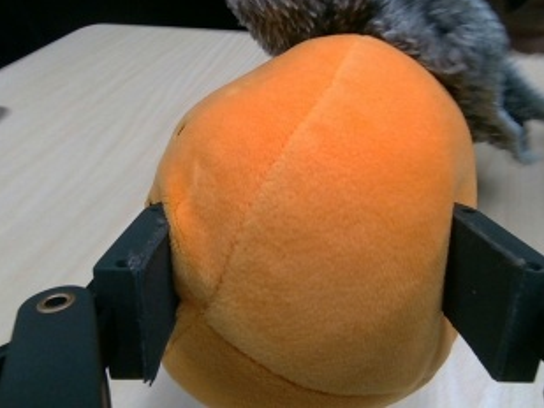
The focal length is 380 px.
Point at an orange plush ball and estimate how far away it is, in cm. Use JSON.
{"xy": [314, 215], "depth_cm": 7.2}
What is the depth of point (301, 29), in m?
0.123
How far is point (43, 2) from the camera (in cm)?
127.1
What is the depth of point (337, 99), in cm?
7.7
